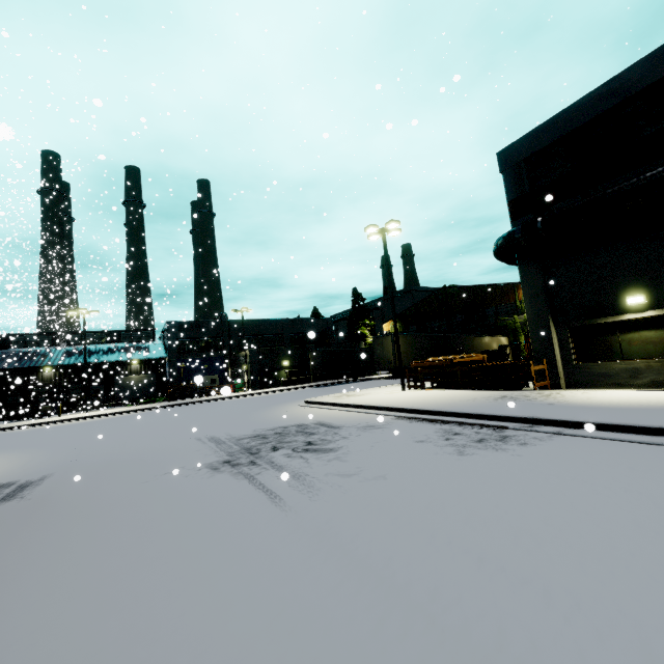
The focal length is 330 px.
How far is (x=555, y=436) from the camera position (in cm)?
759

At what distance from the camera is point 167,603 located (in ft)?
10.7

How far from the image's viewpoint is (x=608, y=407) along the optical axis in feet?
29.0

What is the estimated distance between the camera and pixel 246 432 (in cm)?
1275

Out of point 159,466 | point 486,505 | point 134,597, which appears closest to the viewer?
point 134,597

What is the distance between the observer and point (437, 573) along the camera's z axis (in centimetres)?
326

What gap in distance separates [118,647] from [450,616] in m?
2.77

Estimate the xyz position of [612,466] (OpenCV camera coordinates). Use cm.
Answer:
(462, 221, 547)

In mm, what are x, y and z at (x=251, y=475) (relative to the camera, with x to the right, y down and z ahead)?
(-1724, 3080, 7117)

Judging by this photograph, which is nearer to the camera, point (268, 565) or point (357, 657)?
point (357, 657)

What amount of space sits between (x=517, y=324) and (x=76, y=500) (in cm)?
3500

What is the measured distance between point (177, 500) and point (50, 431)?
21.9 meters

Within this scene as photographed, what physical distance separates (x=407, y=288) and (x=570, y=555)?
64776 mm

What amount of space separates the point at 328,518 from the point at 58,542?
13.2 ft

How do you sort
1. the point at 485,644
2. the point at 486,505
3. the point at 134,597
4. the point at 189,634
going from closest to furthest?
the point at 485,644, the point at 189,634, the point at 134,597, the point at 486,505

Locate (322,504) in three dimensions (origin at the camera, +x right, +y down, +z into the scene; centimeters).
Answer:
(-15, 271, 521)

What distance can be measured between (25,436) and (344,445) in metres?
22.0

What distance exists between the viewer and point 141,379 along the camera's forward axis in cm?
4734

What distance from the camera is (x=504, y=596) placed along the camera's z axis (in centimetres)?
286

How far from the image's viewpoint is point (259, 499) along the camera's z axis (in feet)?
18.7

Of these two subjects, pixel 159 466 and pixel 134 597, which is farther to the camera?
pixel 159 466

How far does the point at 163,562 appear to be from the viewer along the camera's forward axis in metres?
4.00

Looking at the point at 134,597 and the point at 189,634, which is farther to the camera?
the point at 134,597
